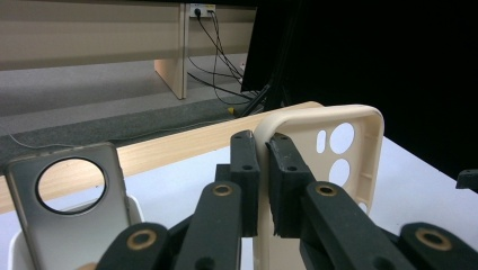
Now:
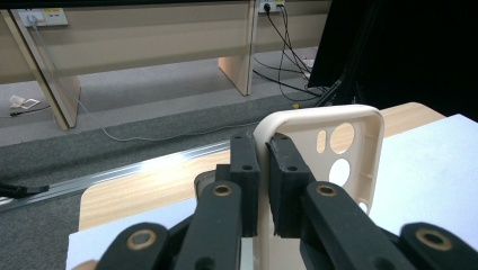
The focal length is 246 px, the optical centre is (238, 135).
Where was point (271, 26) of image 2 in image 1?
[202, 31]
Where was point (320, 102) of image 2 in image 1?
[251, 106]
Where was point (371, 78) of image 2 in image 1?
[295, 82]
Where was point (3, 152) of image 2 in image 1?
out of view
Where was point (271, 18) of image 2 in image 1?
[202, 23]
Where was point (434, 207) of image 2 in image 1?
hidden
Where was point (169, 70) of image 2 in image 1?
[99, 72]
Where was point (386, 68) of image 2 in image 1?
[305, 73]
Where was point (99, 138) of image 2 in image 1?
[6, 146]
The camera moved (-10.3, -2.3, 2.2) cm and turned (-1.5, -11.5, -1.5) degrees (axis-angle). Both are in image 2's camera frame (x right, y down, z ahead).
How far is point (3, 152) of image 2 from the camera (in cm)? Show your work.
In image 1: out of view, so can't triangulate
Depth by eye ≈ 135.4 cm
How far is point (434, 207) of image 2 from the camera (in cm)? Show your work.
In image 1: hidden, so can't triangulate
Depth by eye ≈ 36.4 cm
